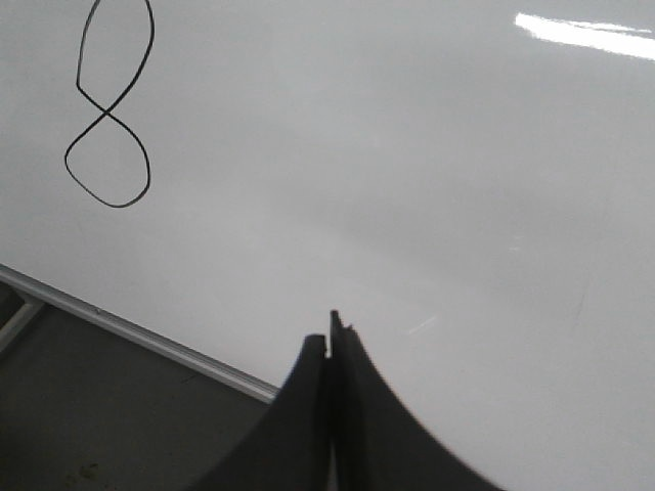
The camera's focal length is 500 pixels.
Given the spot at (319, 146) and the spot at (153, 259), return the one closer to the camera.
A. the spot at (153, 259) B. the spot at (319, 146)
B.
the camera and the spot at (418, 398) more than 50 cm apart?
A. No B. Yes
A.
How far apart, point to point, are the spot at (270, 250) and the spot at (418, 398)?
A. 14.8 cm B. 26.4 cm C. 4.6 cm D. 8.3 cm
A.
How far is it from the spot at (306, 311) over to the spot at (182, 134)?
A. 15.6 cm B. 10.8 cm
A.
